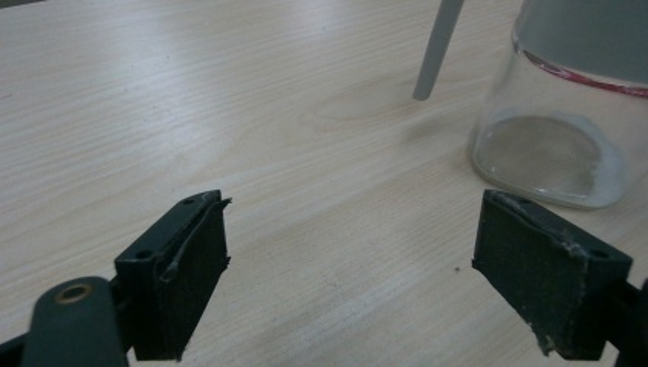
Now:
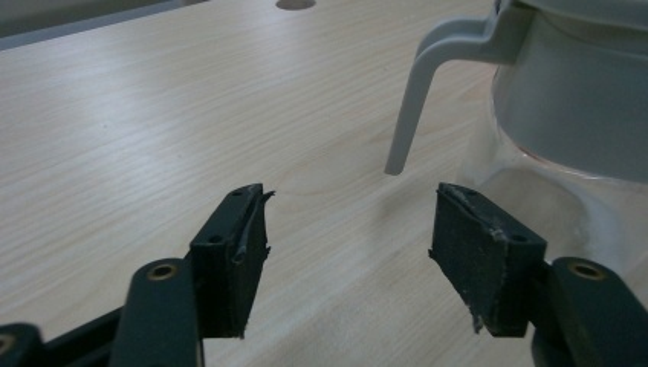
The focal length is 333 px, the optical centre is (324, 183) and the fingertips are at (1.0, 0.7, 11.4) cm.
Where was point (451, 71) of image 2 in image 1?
[488, 31]
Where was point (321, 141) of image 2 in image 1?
[357, 80]
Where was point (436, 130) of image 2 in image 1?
[465, 79]
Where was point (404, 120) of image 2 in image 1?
[433, 50]
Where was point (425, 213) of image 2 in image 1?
[447, 140]
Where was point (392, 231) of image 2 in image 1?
[414, 151]
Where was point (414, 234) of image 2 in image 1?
[434, 156]
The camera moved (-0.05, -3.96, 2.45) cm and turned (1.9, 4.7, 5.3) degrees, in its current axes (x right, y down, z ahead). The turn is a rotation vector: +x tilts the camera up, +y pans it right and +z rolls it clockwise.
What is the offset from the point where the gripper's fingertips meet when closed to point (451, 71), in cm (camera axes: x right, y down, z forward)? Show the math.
In image 1: (488, 31)
Lens distortion: small
Corrected for the turn = (488, 31) rotated by (-1.9, -4.7, -5.3) degrees = (440, 36)
Parallax in y = 36 - 71 = -35 px
Pixels from centre = 36 - 183 = -147 px
Depth = (focal length × move down - pixels from centre × move ahead) / parallax = (333 × (-3.96) - (-147) × 2.45) / (-35) = (-1318.68 - (-360.15)) / (-35) = -958.53 / (-35) = 27.4 cm
Right of the camera ≈ 10.5 cm
Down from the camera ≈ -9.4 cm
From the fingertips = (right, down, depth) - fingertips = (10.5, -9.4, 27.4) - (1.0, 0.7, 11.4) = (9.5, -10.1, 16.0) cm
If I closed now, would that point be between the fingertips? no
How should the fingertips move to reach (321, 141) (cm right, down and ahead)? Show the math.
In image 1: (357, 80)
Lens distortion: small
Corrected for the turn = (357, 80) rotated by (-1.9, -4.7, -5.3) degrees = (320, 91)
Parallax in y = 91 - 141 = -50 px
Pixels from centre = 91 - 183 = -92 px
Depth = (focal length × move down - pixels from centre × move ahead) / parallax = (333 × (-3.96) - (-92) × 2.45) / (-50) = (-1318.68 - (-225.4)) / (-50) = -1093.28 / (-50) = 21.9 cm
Right of the camera = (x - centre x) × depth / focal length = (321 - 324) × 21.9 / 333 = -0.2 cm
Down from the camera = (y - centre y) × depth / focal length = (141 - 183) × 21.9 / 333 = -2.8 cm
From the fingertips = (right, down, depth) - fingertips = (-0.2, -2.8, 21.9) - (1.0, 0.7, 11.4) = (-1.2, -3.5, 10.5) cm
If I closed now, would that point be between the fingertips? no
